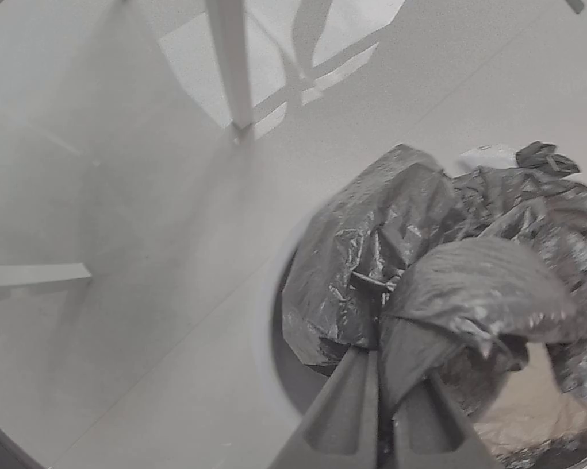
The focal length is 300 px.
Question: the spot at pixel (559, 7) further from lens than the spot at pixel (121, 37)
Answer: Yes

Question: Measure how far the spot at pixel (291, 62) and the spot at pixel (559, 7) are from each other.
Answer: 98.2 cm

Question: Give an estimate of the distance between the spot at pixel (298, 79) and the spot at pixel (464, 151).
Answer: 33.2 cm

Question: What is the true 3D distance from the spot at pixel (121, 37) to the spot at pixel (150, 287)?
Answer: 40.9 cm

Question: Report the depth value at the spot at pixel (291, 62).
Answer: 45.2 cm

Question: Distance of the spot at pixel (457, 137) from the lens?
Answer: 47.2 cm

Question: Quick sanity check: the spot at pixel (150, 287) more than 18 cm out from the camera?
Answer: Yes

